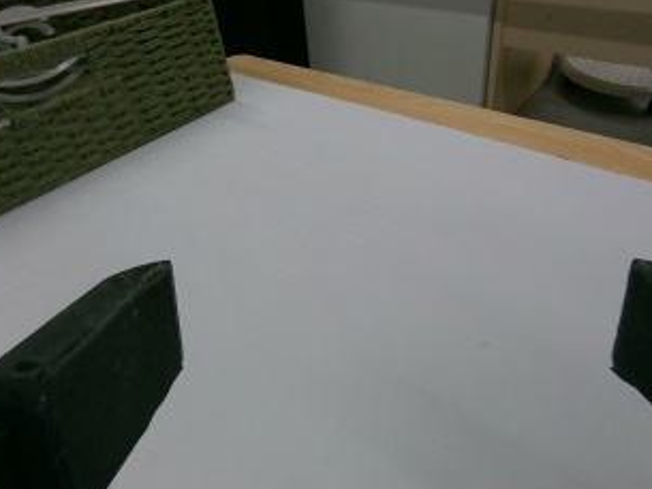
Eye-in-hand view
which one is more distant the spot at pixel 120,240 or the spot at pixel 219,449

the spot at pixel 120,240

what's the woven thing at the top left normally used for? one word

storage

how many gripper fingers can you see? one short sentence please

there are two gripper fingers in view.

How far back from the lens is the basket located at 63,120, in cm?

roughly 44.2 cm

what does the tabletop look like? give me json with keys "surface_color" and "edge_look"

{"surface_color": "white", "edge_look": "light wood"}

